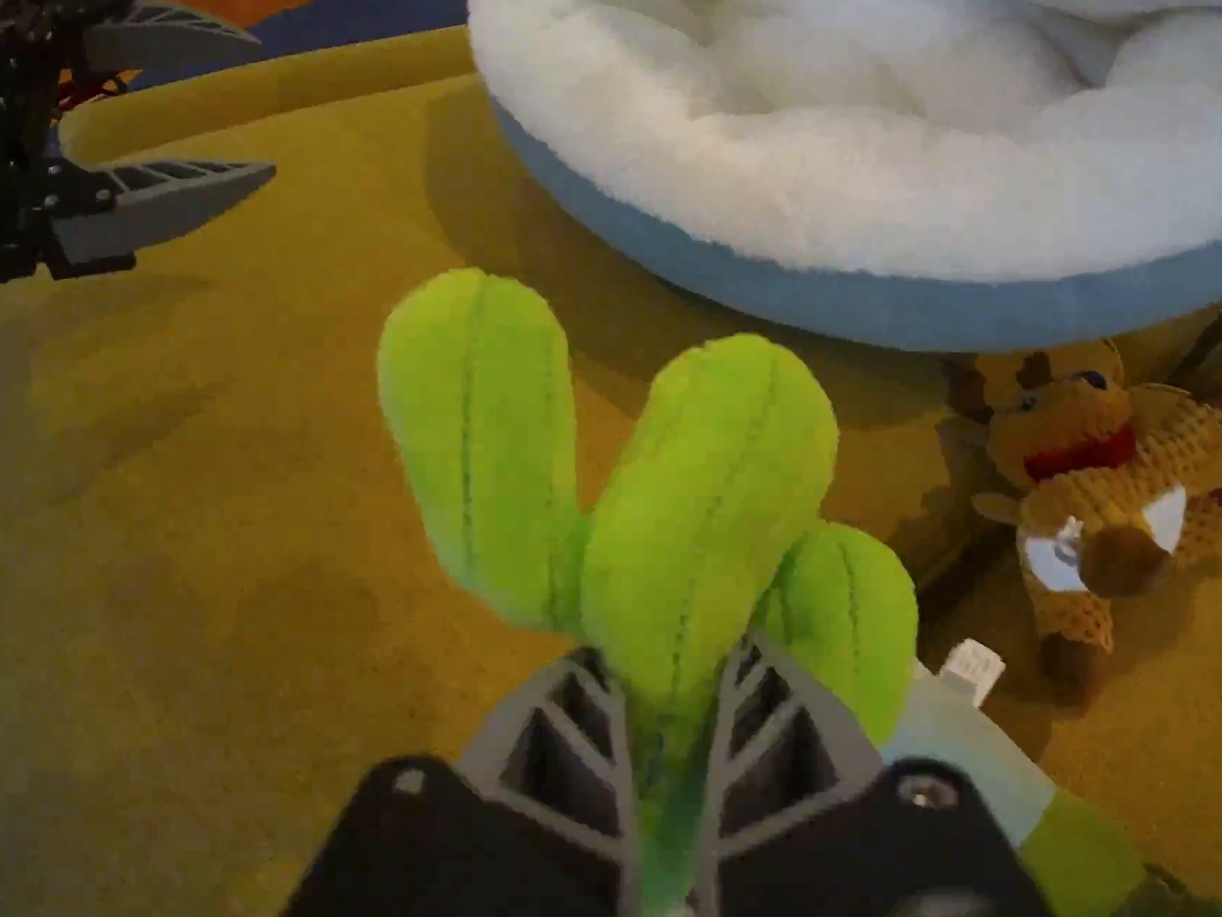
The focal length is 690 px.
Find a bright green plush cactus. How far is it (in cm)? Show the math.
Pixel: (633, 508)
Endpoints: (508, 618), (835, 428)
Apparent size = √((835 − 508)² + (618 − 428)²) = 378 px
True size ≈ 6.2 cm
Distance = focal length × true size ÷ apparent size = 690 × 6.2 ÷ 378 = 11.3 cm
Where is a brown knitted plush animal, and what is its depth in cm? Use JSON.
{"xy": [1099, 508], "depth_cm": 25.6}
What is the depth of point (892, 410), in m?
0.363
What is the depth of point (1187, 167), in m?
0.227
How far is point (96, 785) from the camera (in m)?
0.206
